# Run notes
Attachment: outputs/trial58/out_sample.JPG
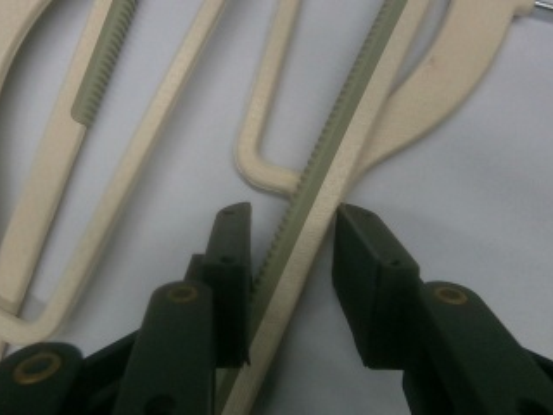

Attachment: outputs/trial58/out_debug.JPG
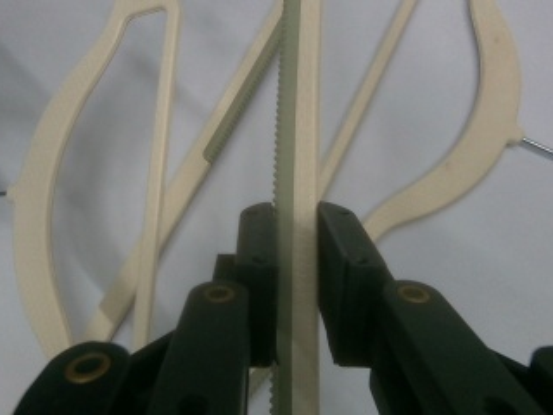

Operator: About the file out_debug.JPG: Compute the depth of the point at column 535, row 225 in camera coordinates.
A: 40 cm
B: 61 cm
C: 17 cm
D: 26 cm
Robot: C
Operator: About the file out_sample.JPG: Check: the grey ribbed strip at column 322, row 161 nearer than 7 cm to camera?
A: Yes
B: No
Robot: B
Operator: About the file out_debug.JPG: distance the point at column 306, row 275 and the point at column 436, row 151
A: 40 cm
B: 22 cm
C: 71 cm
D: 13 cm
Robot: D
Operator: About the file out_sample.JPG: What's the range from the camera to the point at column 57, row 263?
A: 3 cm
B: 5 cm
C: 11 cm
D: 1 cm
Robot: C
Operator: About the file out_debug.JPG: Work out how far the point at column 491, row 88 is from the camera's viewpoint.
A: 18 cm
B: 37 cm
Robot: A
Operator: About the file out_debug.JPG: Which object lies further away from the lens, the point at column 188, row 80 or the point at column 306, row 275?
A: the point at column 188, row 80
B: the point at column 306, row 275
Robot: A
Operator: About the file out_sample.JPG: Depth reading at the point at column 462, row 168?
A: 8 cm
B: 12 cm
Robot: B
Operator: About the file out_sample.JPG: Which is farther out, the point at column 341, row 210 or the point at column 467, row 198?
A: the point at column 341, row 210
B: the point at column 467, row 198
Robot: B
